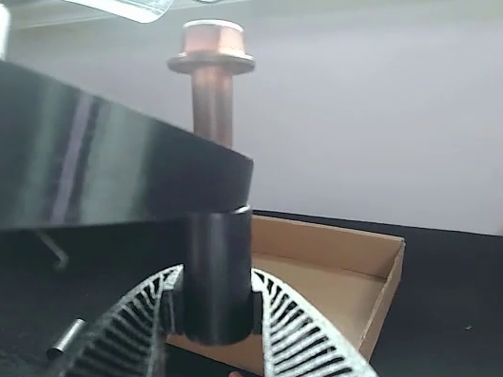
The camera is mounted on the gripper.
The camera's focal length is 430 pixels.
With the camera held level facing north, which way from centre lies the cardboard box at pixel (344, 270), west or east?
east

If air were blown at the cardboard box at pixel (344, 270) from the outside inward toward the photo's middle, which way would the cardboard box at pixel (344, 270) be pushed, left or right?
left

